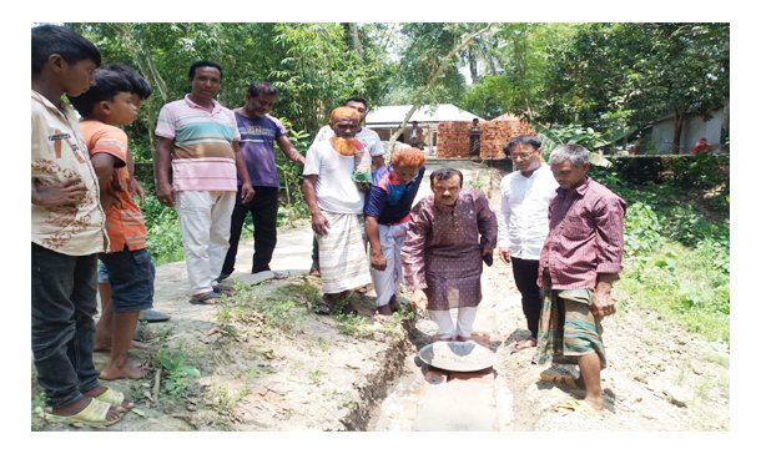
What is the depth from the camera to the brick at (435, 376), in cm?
372.2
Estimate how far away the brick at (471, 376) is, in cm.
368.3
